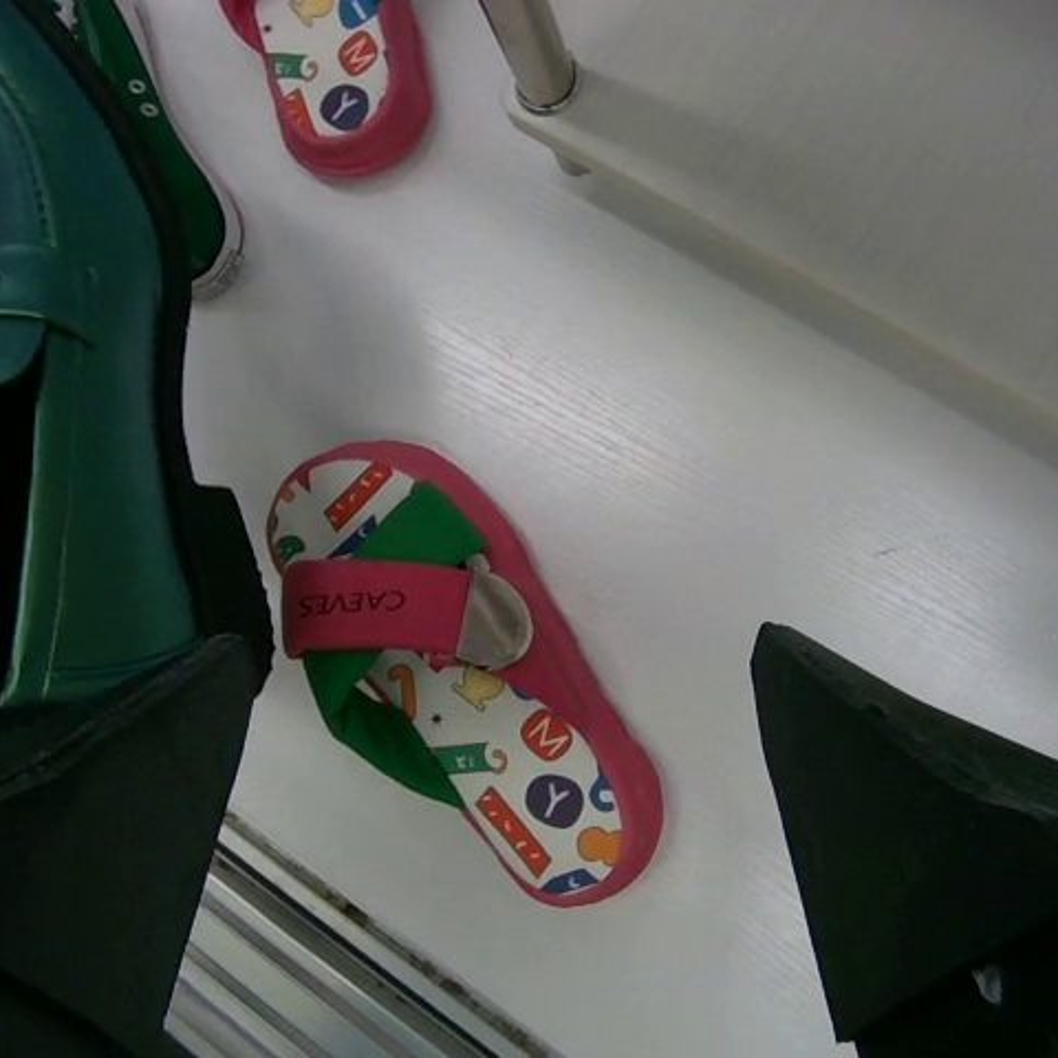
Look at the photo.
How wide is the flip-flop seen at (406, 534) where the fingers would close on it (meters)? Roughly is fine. roughly 0.12 meters
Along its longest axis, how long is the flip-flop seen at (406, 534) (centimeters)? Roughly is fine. roughly 24 centimeters
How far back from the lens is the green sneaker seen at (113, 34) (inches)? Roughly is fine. roughly 19 inches
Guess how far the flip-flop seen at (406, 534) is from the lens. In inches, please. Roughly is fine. roughly 16 inches
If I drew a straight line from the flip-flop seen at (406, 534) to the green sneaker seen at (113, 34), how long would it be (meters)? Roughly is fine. roughly 0.34 meters
